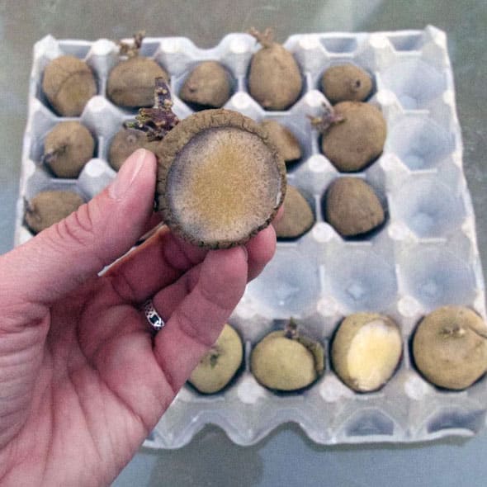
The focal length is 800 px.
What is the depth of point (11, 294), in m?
0.29
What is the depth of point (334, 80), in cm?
46.8
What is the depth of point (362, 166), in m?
0.46
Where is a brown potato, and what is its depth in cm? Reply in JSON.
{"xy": [219, 179], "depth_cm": 28.4}
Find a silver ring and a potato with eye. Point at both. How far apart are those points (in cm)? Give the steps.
Silver ring: at (153, 316), depth ≈ 35.7 cm
Potato with eye: at (273, 74), depth ≈ 46.2 cm
Offset across the image ≈ 14.3 cm
Depth offset = 46.2 - 35.7 = 10.5 cm
Total distance = sqrt(offset across the image^2 + depth offset^2) = sqrt(14.3^2 + 10.5^2) = 17.7 cm
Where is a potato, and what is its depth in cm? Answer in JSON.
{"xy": [366, 351], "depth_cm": 40.9}
